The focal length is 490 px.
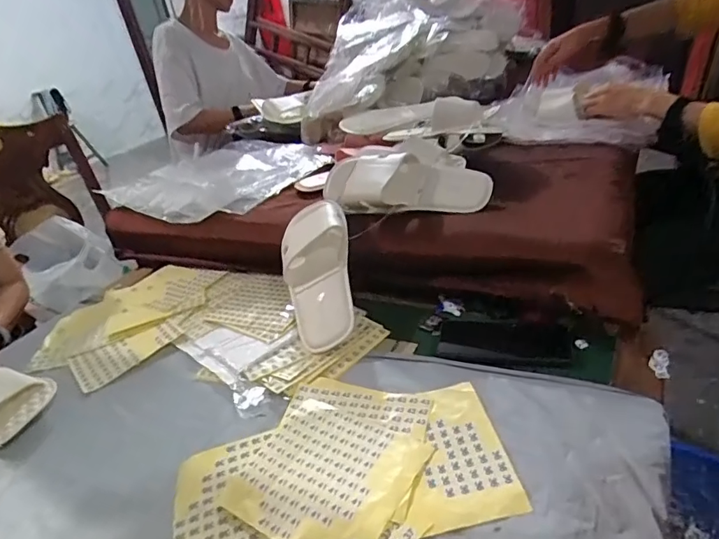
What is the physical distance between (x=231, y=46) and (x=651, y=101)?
1.197 meters

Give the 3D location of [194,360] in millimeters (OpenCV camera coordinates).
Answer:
(-239, 132, 705)

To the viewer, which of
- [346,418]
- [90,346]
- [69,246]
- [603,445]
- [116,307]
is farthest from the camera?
[69,246]

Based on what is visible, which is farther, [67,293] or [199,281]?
[67,293]

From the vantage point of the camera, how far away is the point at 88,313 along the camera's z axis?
88.8 centimetres

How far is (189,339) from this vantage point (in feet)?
2.457

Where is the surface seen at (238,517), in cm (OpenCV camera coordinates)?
(-11.8, 24.1, 47.4)

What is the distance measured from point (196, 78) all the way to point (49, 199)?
0.551m

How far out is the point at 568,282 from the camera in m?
0.616

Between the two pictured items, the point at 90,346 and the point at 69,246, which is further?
the point at 69,246

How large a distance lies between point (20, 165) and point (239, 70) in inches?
26.93

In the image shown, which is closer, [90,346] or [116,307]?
[90,346]

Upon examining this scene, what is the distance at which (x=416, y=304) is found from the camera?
75.6 centimetres

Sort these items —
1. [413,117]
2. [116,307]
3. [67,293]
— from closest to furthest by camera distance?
1. [116,307]
2. [413,117]
3. [67,293]

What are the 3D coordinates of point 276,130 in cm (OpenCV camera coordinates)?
(-21.8, -36.9, 129.0)

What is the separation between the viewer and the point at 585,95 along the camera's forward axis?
1.028m

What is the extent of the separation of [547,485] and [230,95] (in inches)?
57.49

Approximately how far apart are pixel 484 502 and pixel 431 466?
0.062m

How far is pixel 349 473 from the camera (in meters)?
0.496

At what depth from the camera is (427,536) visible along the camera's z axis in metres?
0.428

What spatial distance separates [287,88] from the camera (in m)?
1.804

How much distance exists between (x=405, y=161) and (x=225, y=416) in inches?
19.12

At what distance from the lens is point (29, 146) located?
4.391 feet
